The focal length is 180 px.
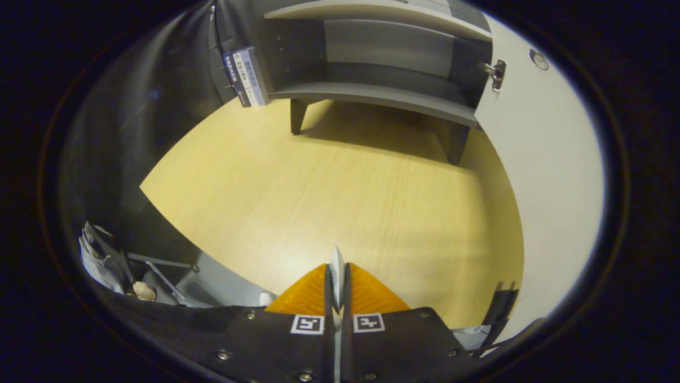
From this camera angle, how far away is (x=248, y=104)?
1.675ft

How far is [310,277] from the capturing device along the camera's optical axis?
117mm

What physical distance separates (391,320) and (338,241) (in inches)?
7.17

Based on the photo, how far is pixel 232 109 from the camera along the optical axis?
518mm

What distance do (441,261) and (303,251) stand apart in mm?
194

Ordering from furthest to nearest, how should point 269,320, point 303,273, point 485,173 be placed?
point 485,173 > point 303,273 > point 269,320

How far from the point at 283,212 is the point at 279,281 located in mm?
118

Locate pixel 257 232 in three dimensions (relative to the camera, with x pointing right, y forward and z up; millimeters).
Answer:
(-126, 255, -71)

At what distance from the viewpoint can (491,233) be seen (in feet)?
0.738

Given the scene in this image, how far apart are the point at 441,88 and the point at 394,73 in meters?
0.124

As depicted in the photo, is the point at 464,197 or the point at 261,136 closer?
the point at 464,197

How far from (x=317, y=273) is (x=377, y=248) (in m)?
0.128

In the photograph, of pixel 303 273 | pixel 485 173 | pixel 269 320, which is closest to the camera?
pixel 269 320

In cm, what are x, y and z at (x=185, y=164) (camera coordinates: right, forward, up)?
(-42.1, 37.0, 9.0)

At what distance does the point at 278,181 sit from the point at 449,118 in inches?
12.01

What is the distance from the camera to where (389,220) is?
10.07 inches

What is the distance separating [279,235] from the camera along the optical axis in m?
0.251

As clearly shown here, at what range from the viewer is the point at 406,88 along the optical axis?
0.273 metres

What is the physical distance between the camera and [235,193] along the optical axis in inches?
11.87

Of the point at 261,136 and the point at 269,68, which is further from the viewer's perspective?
the point at 261,136

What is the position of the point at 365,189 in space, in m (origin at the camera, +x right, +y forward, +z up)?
(0.040, 0.290, 0.004)

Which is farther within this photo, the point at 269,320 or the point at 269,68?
the point at 269,68

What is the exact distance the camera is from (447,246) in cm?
22.4
